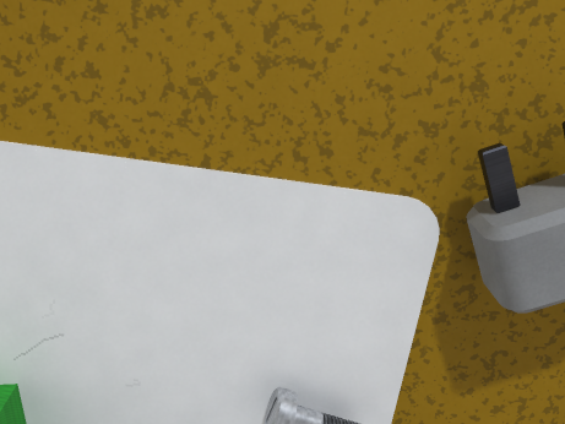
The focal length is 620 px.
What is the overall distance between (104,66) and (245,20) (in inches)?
1.55

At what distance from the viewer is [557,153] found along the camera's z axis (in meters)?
0.175

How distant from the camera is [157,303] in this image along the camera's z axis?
0.184m

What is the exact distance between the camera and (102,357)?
0.190 metres

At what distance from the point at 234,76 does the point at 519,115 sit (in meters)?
0.078

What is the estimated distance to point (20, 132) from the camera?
167 mm

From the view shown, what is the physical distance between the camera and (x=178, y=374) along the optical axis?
0.193 metres

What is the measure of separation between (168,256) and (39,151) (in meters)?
0.046

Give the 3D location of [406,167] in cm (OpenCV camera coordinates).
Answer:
(3.5, -1.3, 17.4)

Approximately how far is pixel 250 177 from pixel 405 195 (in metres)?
0.044

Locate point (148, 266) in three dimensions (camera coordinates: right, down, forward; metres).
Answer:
(-0.039, 0.016, 0.180)

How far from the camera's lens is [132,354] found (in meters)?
0.190

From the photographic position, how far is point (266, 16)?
15.9 cm

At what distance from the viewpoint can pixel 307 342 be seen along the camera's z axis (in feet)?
0.625
